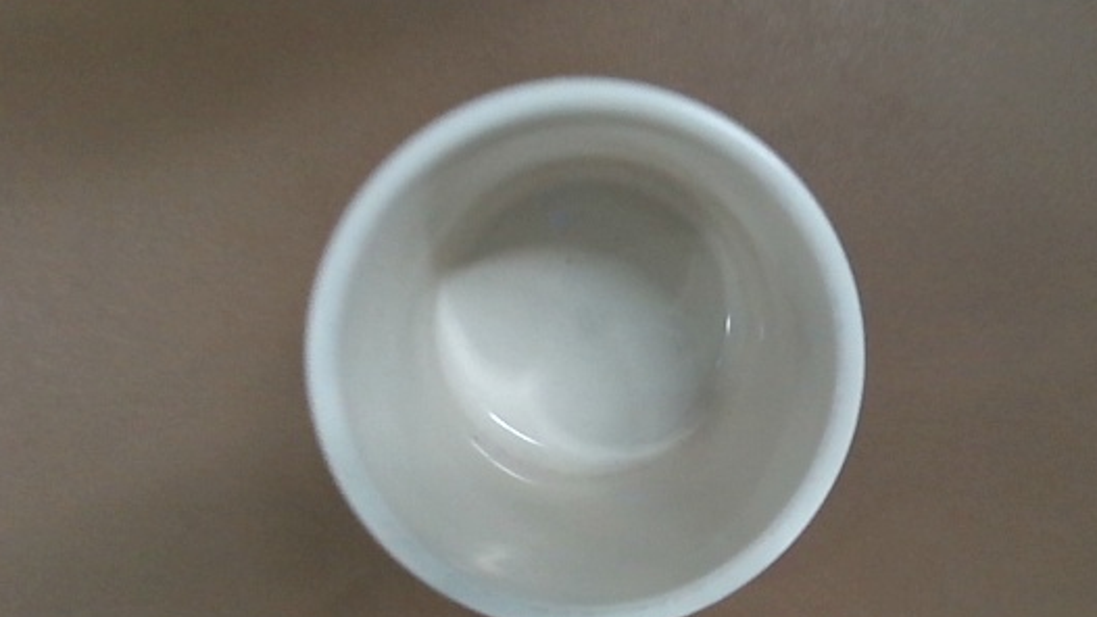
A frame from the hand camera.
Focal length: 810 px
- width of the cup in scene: 6 in
